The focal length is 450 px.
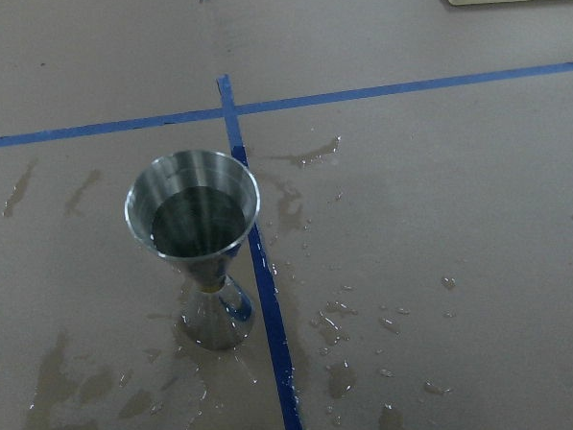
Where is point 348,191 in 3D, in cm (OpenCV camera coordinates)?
(4.3, -1.6, 30.9)

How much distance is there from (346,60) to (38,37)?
27.0cm

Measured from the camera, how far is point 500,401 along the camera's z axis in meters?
0.239

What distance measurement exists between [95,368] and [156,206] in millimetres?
119

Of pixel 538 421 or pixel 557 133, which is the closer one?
pixel 538 421

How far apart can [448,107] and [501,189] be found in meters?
0.082

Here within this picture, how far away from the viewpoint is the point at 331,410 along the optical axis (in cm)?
23.3

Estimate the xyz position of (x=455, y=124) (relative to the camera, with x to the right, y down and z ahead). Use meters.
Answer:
(0.131, -0.070, 0.347)

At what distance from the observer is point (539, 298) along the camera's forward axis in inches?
10.67

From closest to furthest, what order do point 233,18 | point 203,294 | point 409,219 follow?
point 203,294 < point 409,219 < point 233,18

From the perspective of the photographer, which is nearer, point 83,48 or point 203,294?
point 203,294

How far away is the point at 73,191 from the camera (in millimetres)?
301

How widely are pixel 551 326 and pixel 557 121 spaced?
6.92 inches

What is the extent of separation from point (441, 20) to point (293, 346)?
336 millimetres

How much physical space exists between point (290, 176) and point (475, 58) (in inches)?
8.26

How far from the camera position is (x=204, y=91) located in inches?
14.05

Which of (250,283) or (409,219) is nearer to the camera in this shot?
(250,283)

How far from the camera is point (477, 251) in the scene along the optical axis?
0.287 m

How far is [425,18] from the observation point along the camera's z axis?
16.47 inches

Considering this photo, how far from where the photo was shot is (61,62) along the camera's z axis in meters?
0.369

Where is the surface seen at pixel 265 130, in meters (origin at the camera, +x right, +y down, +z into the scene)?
(-0.016, -0.064, 0.337)

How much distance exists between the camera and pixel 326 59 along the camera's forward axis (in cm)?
38.2

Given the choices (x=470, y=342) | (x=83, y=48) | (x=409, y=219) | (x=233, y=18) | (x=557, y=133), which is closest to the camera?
(x=470, y=342)
